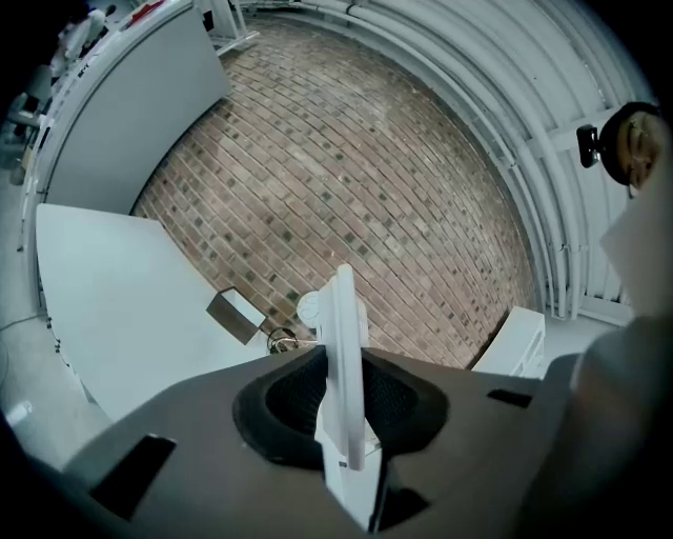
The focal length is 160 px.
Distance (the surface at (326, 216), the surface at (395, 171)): 413 millimeters
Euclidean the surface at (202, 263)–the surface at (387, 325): 932 millimeters
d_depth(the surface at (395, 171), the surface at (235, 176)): 91 millimeters
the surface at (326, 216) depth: 655 millimeters
